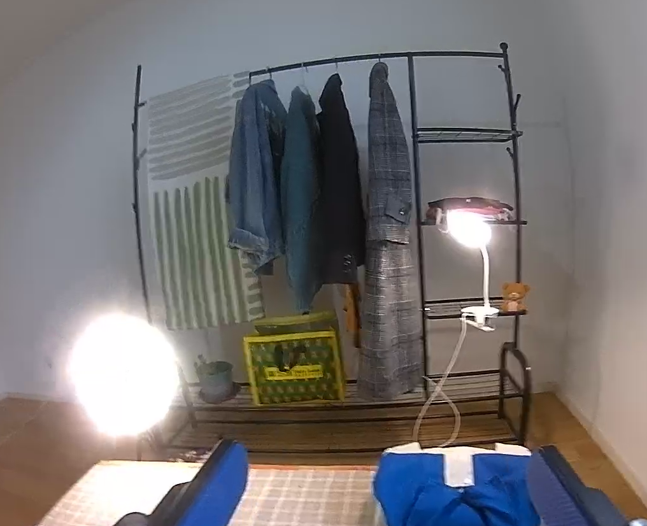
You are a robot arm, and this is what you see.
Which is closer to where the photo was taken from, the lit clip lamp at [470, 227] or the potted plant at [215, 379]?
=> the lit clip lamp
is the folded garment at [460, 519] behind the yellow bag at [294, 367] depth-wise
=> no
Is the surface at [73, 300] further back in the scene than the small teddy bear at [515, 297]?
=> yes
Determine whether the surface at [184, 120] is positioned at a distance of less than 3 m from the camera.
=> yes
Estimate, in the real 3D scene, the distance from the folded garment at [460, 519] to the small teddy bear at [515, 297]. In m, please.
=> 0.91 m
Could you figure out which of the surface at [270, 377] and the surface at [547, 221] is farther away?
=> the surface at [547, 221]
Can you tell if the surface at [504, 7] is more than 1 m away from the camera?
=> yes
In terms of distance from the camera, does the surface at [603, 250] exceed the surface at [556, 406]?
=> no
